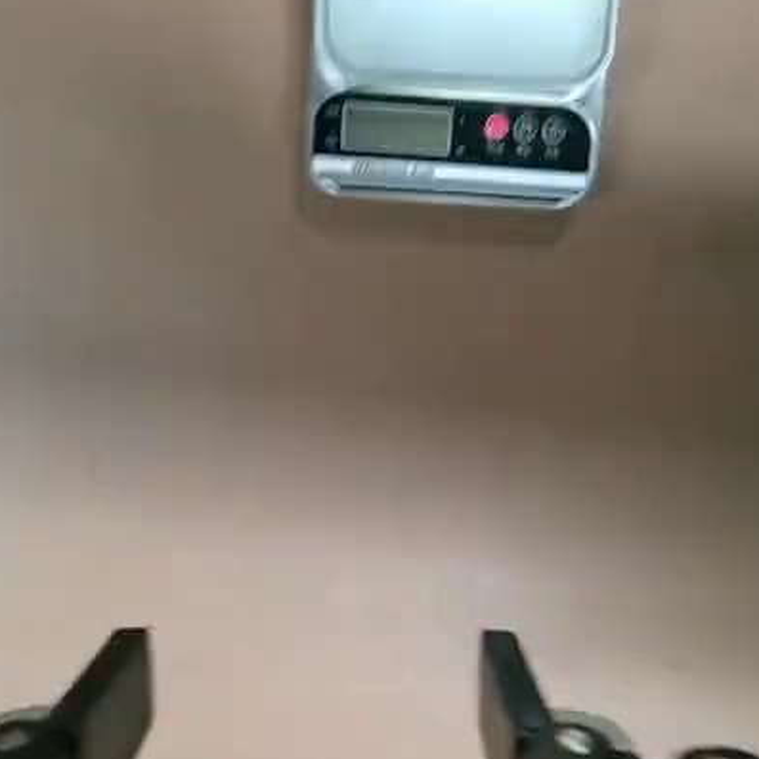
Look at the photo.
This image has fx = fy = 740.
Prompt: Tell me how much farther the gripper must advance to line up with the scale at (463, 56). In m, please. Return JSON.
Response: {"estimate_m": 0.224}

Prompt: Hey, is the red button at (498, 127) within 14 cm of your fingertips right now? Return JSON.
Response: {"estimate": false}

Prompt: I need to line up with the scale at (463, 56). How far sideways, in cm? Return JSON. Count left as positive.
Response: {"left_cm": -5.4}

